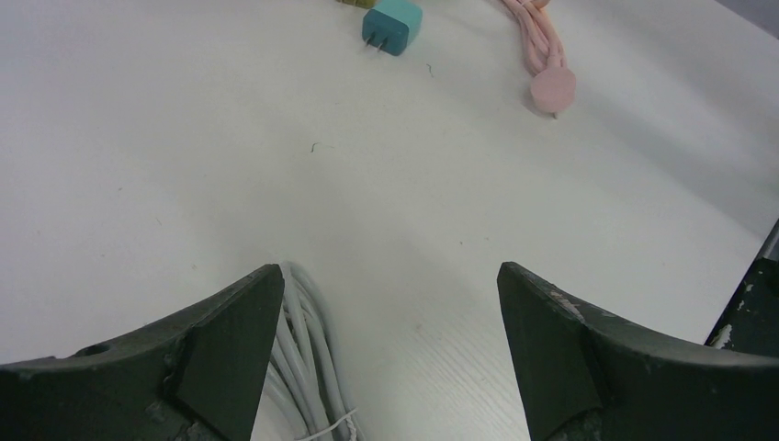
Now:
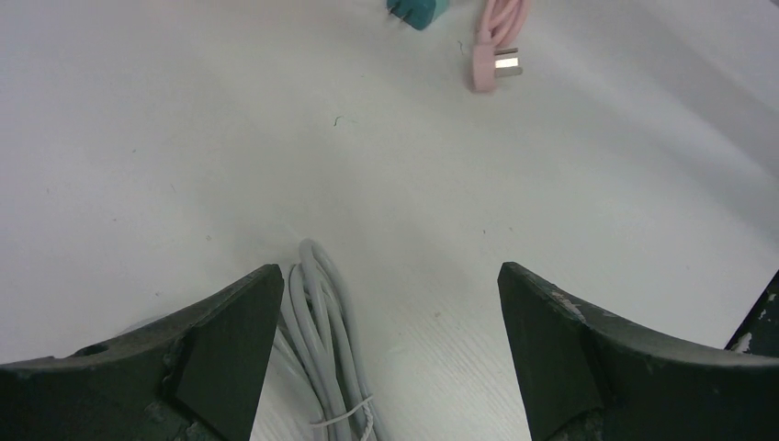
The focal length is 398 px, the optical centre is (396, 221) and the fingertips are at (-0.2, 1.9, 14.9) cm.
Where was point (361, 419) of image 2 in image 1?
[344, 432]
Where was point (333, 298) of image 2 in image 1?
[316, 317]
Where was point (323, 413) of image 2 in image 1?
[307, 429]
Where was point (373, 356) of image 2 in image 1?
[356, 370]
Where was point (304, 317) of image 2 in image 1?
[285, 336]
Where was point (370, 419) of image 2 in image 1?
[354, 432]
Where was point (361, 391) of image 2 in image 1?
[344, 406]
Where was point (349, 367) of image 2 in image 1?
[332, 383]
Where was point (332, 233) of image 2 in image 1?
[313, 254]
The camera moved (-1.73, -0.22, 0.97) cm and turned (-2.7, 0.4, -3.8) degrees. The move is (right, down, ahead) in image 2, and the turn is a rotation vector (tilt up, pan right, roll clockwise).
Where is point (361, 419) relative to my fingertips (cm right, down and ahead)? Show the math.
In image 1: (344, 432)
Lens distortion: small
With the camera's turn undone = (344, 432) rotated by (2.7, -0.4, 3.8) degrees = (329, 405)
Shift in x = 329 - 361 = -32 px
Pixels from centre = 329 - 396 = -67 px
Depth = (focal length × move right - pixels from centre × move ahead) / shift = (398 × (-1.73) - (-67) × 0.97) / (-32) = (-688.54 - (-64.99)) / (-32) = -623.55 / (-32) = 19.5 cm
Right of the camera = (x - centre x) × depth / focal length = (361 - 396) × 19.5 / 398 = -1.7 cm
Down from the camera = (y - centre y) × depth / focal length = (419 - 221) × 19.5 / 398 = 9.7 cm
From the fingertips = (right, down, depth) - fingertips = (-1.7, 9.7, 19.5) - (-0.2, 1.9, 14.9) = (-1.5, 7.8, 4.6) cm
Would the fingertips close on that exact spot? no
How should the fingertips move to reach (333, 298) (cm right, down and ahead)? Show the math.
In image 1: (316, 317)
Lens distortion: small
With the camera's turn undone = (316, 317) rotated by (2.7, -0.4, 3.8) degrees = (308, 292)
Shift in x = 308 - 333 = -25 px
Pixels from centre = 308 - 396 = -88 px
Depth = (focal length × move right - pixels from centre × move ahead) / shift = (398 × (-1.73) - (-88) × 0.97) / (-25) = (-688.54 - (-85.36)) / (-25) = -603.18 / (-25) = 24.1 cm
Right of the camera = (x - centre x) × depth / focal length = (333 - 396) × 24.1 / 398 = -3.8 cm
Down from the camera = (y - centre y) × depth / focal length = (298 - 221) × 24.1 / 398 = 4.7 cm
From the fingertips = (right, down, depth) - fingertips = (-3.8, 4.7, 24.1) - (-0.2, 1.9, 14.9) = (-3.6, 2.8, 9.2) cm
Would the fingertips close on that exact spot? no
